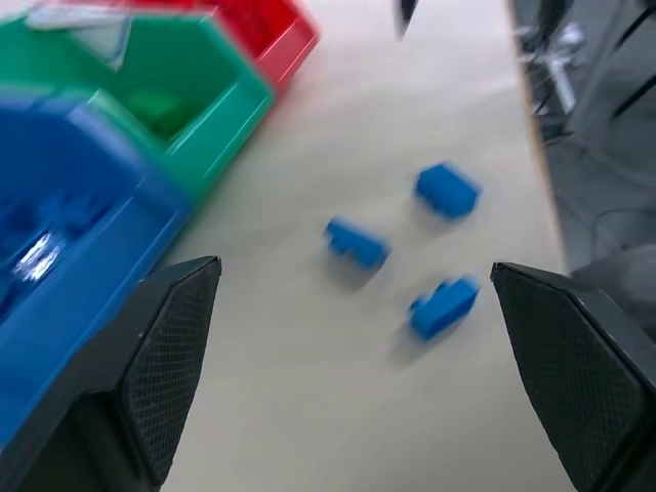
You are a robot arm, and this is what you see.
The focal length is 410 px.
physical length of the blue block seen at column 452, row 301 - 33 millimetres.
